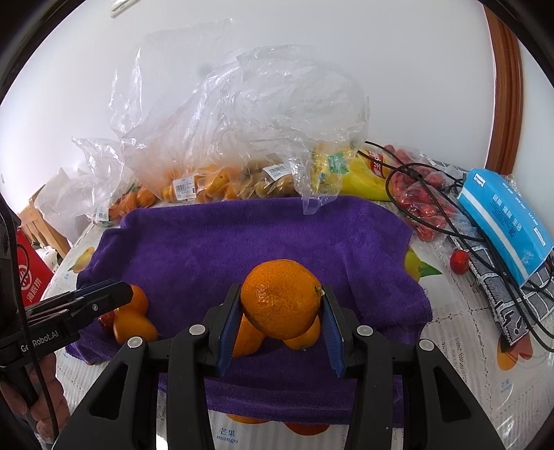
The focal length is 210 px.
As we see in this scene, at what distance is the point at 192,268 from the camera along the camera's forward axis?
0.226 m

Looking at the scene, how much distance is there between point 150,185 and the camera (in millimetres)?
306

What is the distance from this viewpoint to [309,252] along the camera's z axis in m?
0.224

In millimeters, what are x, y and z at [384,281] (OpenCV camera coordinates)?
(80, 36, 151)

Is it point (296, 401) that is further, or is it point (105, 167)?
point (105, 167)

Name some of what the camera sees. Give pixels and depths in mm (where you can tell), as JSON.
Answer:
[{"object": "banana bag", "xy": [349, 173], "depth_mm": 271}, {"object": "blue tissue pack", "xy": [505, 221]}]

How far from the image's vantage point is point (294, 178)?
0.234 m

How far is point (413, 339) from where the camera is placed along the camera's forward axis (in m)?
0.117

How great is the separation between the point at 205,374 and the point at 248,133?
24.6 cm

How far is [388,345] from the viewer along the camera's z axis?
0.065 meters

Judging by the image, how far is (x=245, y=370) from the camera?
139mm

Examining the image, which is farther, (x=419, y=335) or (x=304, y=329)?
(x=419, y=335)

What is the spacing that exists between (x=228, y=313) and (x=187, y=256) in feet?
0.582

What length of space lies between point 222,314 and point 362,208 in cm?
18.5

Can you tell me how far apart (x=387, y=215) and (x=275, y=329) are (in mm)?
185

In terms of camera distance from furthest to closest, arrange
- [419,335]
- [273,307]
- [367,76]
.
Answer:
[367,76], [419,335], [273,307]

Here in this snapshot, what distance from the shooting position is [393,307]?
12.8cm

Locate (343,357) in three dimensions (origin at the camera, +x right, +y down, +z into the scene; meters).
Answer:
(0.023, 0.044, 0.066)
